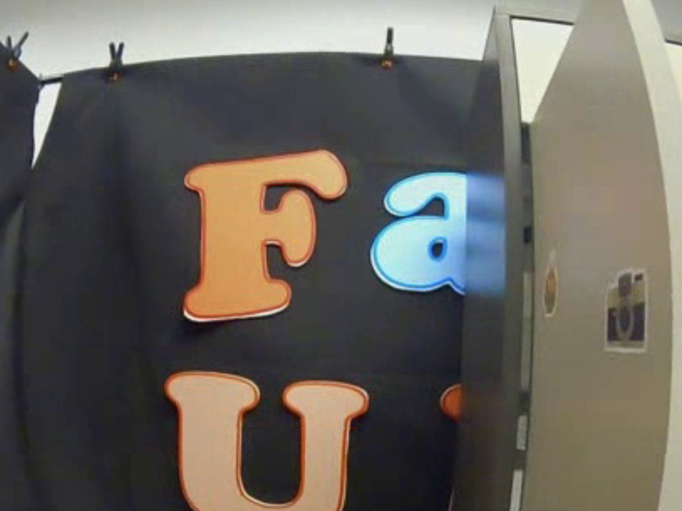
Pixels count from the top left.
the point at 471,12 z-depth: 103.1 cm.
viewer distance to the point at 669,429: 15.5 cm.
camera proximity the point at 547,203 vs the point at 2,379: The point at 547,203.
